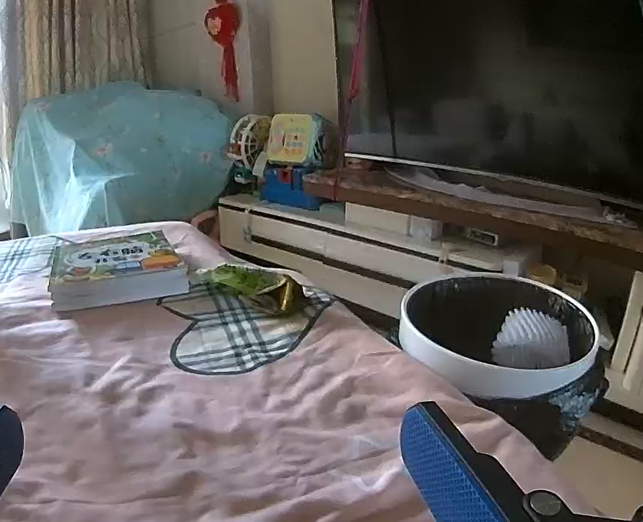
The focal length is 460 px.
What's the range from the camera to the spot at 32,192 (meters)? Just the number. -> 1.862
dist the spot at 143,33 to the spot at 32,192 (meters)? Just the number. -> 1.218
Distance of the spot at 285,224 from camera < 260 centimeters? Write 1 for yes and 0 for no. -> 1
